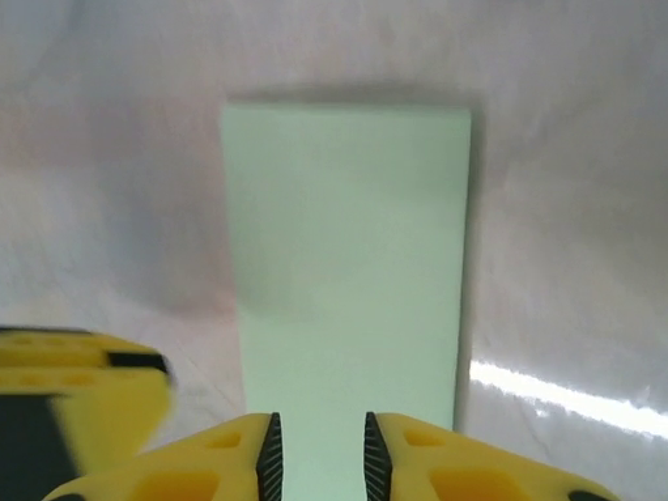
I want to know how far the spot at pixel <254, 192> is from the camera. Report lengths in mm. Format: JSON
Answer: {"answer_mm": 182}
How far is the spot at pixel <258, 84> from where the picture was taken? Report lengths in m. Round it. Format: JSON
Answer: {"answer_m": 0.17}
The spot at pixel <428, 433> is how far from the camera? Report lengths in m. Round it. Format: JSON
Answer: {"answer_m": 0.08}
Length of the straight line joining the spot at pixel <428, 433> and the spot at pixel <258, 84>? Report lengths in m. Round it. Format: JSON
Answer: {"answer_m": 0.13}
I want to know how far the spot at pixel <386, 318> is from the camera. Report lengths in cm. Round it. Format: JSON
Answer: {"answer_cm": 16}
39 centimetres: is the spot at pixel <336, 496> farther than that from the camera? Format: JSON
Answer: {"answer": false}
